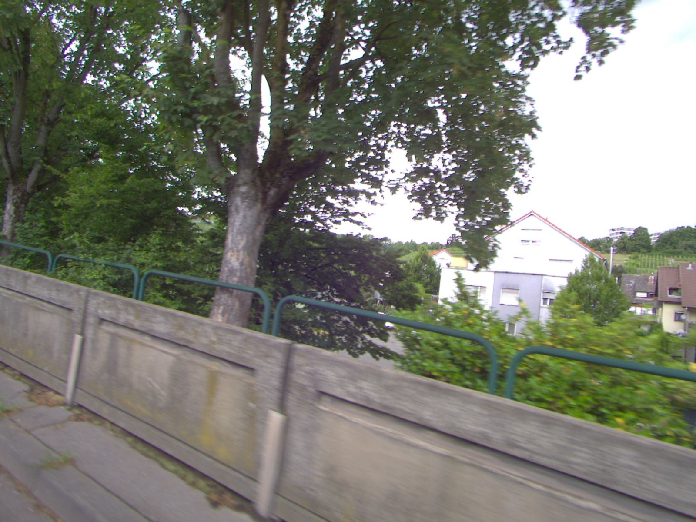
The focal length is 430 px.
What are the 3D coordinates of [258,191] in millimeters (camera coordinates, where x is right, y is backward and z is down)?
(-1377, -6674, -1025)

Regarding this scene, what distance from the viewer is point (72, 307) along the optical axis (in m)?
3.49

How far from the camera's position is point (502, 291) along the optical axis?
38043 mm

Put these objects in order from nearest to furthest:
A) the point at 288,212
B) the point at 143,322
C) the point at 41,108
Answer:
the point at 143,322 < the point at 288,212 < the point at 41,108

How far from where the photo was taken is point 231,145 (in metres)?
6.07

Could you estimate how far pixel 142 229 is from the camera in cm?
966

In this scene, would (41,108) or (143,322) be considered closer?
(143,322)

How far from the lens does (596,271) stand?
30.1m

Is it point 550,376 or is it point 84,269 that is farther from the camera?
point 84,269

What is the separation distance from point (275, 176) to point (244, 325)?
2.40m

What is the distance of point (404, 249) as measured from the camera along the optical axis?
12.1 m

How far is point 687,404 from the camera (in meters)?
4.11

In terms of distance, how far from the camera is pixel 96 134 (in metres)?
9.38

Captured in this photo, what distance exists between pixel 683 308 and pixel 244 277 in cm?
6564

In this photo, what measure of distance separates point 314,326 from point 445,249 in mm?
64181

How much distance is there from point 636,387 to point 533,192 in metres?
5.78

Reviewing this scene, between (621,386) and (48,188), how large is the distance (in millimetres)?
13478

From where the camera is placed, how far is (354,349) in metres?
9.70

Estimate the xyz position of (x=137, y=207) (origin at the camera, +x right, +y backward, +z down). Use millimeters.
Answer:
(-4302, -8953, -1052)

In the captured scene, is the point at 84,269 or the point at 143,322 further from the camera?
the point at 84,269

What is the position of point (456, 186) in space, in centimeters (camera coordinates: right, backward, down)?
(154, -605, -101)

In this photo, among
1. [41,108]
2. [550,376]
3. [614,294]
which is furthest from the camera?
[614,294]

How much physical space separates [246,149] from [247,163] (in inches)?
8.0
